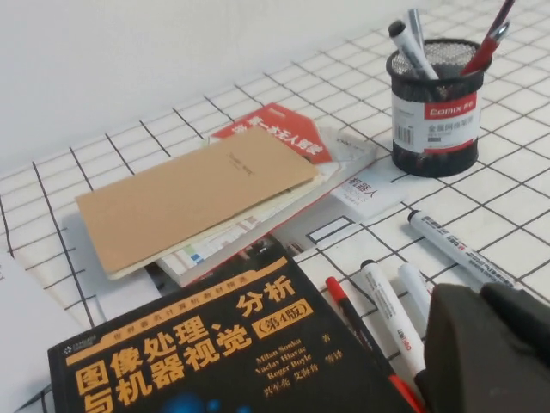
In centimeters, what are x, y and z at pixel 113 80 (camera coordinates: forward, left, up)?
(68.7, 21.2, 17.2)

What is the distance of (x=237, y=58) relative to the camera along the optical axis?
2.477 ft

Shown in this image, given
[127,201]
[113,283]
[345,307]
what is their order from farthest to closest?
[127,201] → [113,283] → [345,307]

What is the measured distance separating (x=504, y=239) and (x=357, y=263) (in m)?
0.118

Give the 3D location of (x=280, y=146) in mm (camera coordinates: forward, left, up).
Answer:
(547, -5, 68)

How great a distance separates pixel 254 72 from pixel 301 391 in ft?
1.876

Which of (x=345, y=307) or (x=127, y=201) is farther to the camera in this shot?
(x=127, y=201)

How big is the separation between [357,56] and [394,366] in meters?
0.530

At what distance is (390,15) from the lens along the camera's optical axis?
33.35 inches

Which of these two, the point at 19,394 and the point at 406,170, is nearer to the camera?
the point at 19,394

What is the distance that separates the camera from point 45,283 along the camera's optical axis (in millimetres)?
483

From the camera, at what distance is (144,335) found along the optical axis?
1.182 ft

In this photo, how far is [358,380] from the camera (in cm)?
30.3

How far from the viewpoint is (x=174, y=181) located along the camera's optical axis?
20.95 inches

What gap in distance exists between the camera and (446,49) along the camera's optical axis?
1.632 ft

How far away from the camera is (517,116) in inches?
22.26

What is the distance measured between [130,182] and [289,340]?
0.288m
